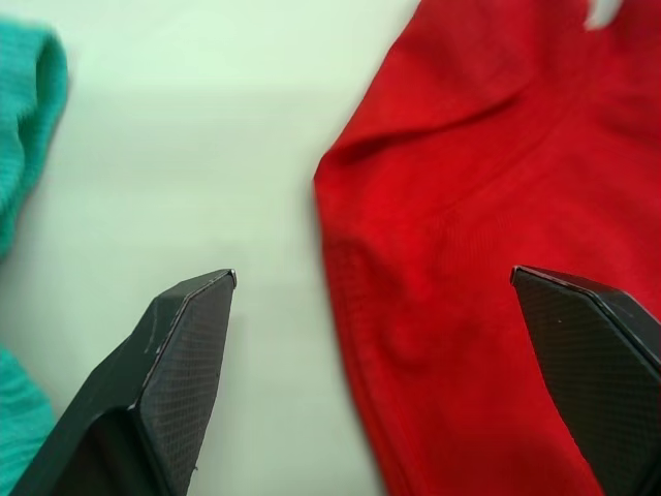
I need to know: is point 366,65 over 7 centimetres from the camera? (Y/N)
Y

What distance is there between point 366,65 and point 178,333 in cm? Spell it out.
fourteen centimetres

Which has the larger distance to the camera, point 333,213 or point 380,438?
point 333,213

